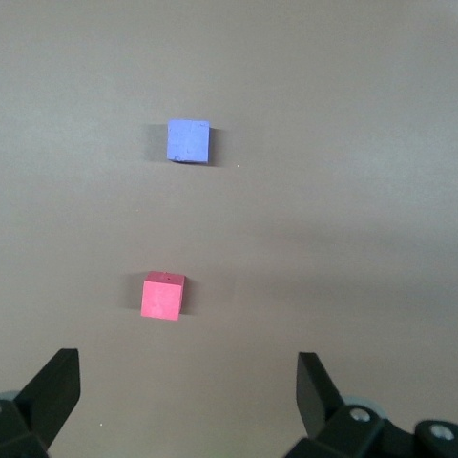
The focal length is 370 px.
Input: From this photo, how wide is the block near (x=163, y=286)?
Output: 6.0cm.
